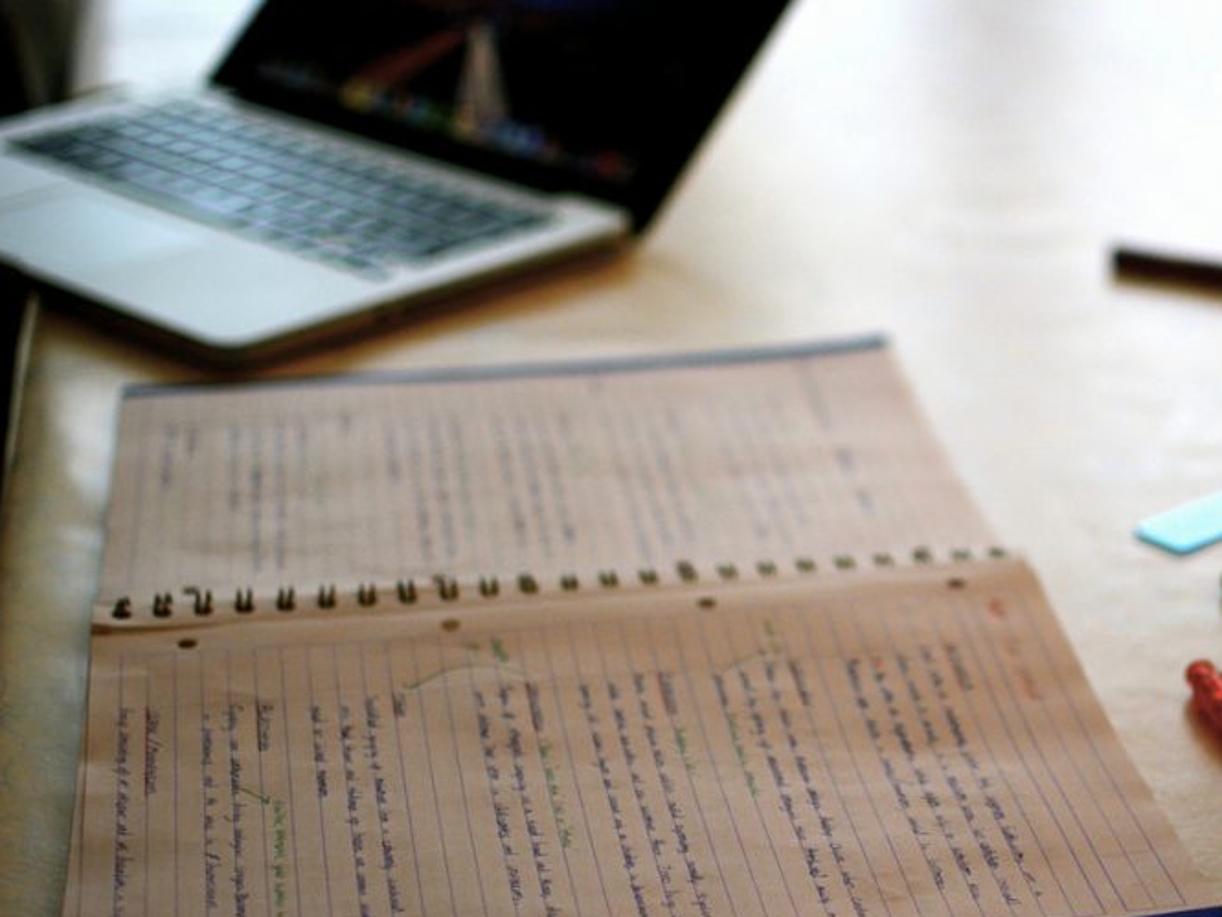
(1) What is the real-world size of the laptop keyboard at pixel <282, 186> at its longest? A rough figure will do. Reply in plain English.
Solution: I make the laptop keyboard at pixel <282, 186> about 0.24 m.
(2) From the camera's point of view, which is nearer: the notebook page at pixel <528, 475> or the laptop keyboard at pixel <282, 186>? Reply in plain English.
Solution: The notebook page is in front.
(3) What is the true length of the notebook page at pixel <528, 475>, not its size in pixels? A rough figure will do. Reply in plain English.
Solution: It's 0.32 m long.
